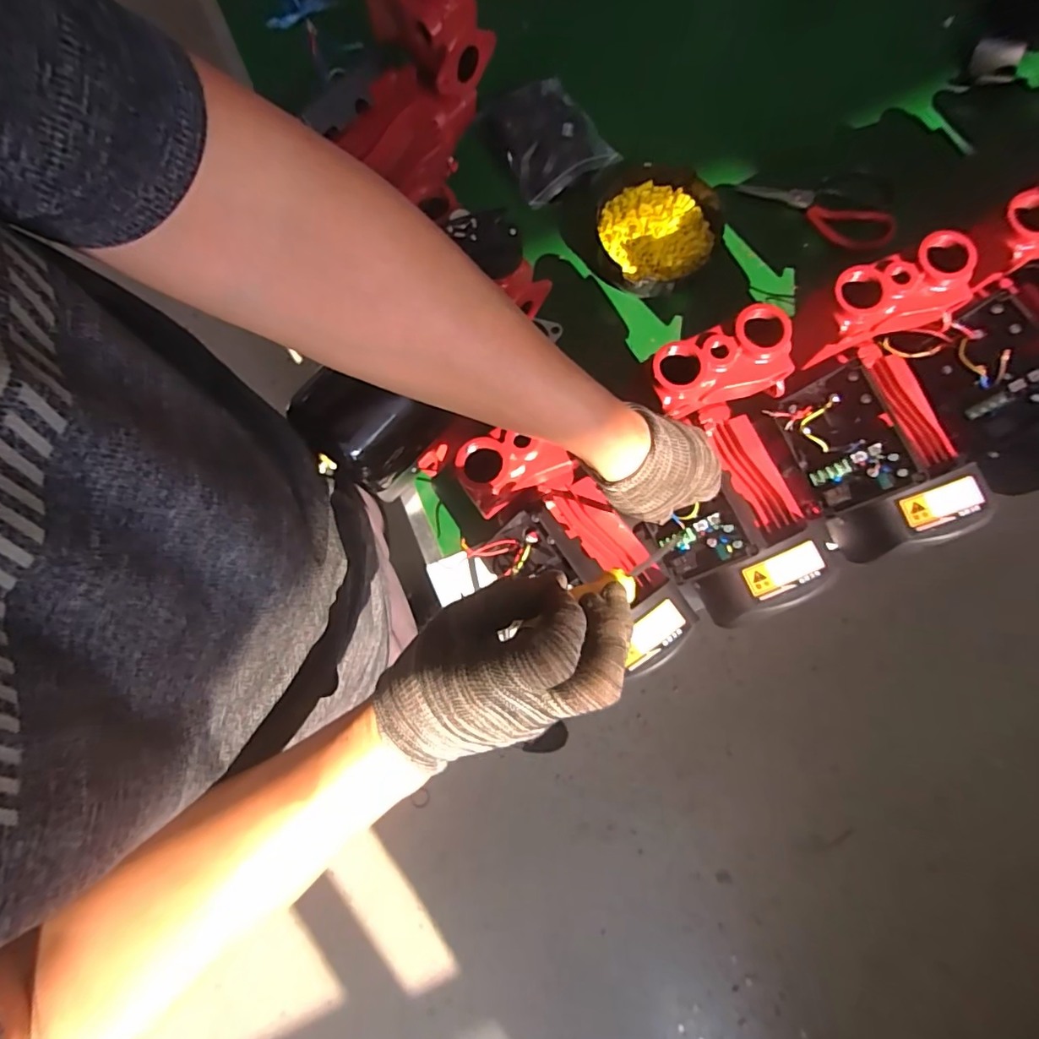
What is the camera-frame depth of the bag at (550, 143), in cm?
62.6
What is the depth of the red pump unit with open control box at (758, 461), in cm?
46.2
